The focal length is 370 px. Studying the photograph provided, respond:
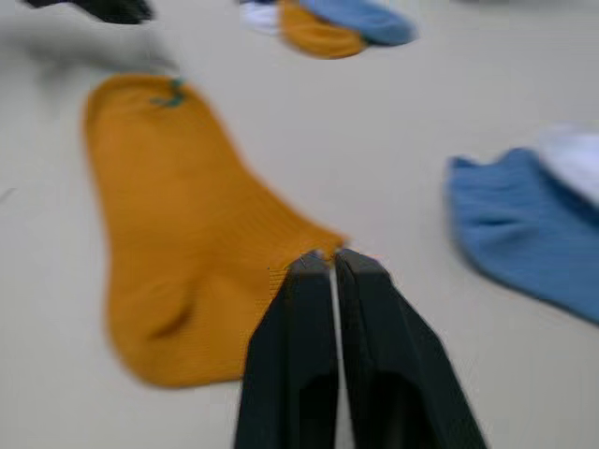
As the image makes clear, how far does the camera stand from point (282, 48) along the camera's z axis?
0.313 m

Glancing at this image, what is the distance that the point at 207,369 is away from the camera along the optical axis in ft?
0.412

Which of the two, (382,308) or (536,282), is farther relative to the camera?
(536,282)

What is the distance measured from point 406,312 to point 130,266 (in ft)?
0.398

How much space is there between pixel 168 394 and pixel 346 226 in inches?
4.10

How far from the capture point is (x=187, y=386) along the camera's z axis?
12.6 centimetres

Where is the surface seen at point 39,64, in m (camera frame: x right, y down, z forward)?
(-0.195, -0.120, 0.273)

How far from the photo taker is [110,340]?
0.130 meters

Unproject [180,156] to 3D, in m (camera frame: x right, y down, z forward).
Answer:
(-0.064, -0.035, 0.196)

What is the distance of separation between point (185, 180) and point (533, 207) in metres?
0.174

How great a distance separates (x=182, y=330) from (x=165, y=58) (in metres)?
0.235

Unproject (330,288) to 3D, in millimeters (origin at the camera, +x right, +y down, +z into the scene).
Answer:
(6, 13, 73)

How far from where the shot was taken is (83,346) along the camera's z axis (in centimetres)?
13.4

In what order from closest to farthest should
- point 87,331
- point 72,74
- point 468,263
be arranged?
point 87,331 < point 468,263 < point 72,74

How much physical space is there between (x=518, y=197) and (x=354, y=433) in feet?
0.529

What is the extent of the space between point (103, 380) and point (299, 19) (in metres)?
0.328

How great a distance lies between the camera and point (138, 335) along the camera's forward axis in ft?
0.429

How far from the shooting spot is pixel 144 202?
17.4 cm

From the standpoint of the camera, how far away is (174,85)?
244 millimetres

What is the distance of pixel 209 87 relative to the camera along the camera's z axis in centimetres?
26.0

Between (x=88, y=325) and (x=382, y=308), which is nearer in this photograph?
(x=382, y=308)

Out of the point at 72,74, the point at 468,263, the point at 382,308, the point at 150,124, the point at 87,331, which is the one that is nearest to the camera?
the point at 382,308
